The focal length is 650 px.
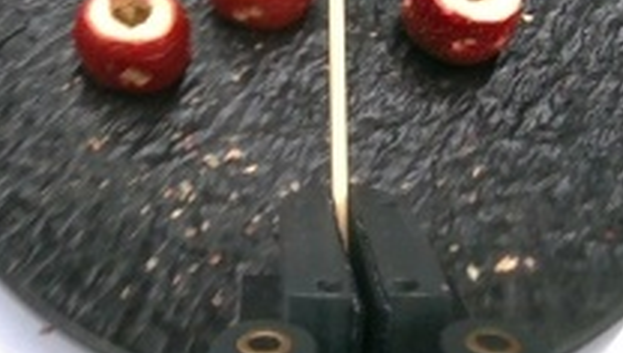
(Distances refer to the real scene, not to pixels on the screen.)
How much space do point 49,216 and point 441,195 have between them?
3.69 inches

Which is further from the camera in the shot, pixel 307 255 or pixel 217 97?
pixel 217 97

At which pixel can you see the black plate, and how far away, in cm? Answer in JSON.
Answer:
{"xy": [594, 189], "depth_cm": 16.3}

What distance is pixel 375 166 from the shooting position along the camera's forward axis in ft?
0.551

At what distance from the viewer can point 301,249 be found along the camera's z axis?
8.8cm

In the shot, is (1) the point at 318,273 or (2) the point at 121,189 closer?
(1) the point at 318,273

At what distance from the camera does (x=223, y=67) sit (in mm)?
178

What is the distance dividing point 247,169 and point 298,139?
16 millimetres

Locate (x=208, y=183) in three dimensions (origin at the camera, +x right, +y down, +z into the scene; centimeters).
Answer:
(-2.5, 0.2, 15.8)

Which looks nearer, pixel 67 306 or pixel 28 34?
pixel 67 306

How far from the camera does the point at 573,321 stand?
140 millimetres

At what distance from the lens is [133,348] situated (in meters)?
0.126

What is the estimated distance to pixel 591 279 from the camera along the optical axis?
14.7 centimetres

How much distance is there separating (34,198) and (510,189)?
4.50 inches

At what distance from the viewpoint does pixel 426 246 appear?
8.8 centimetres

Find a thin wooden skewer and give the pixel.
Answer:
[333, 37]

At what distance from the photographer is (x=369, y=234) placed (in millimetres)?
91

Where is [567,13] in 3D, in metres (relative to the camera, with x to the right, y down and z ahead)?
(0.073, -0.047, 0.193)

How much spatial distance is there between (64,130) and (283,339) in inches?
4.22
